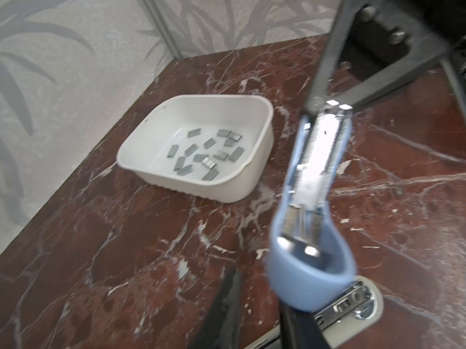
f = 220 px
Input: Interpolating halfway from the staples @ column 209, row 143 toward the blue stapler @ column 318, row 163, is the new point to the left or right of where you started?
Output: Right.
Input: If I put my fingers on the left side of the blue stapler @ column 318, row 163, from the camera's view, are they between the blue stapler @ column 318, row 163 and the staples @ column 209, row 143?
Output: Yes.
